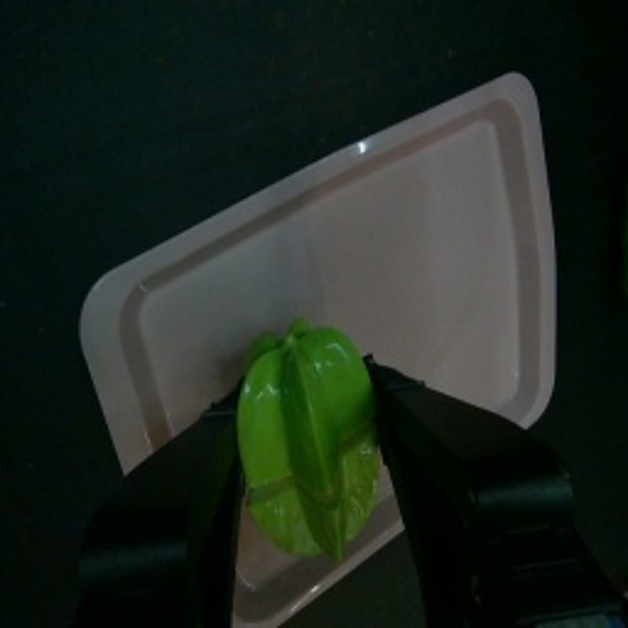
Distance of the plate at [467, 222] from the lens? Report lengths in inches.

Approx. 8 inches

how far is point [388, 187] from the plate at [467, 222] in real life
Report lengths in inches.

Approx. 2 inches

Let me check the distance from point [489, 263] to point [192, 352]. Report lengths in inches.

Approx. 6 inches

Taking 5.4 inches as the threshold, is point [391, 271] beyond it from the camera?

Yep

What is the distance between the camera and point [585, 207]? Report lengths in inches.

Approx. 8 inches

what depth is point [472, 307] at
Report lengths in inches.

Approx. 8 inches

Camera-to-point [388, 187] range? Report lengths in inches.

Approx. 7 inches

Is point [489, 263] farther from the camera than point [77, 447], or is it the other way around?

Point [489, 263]

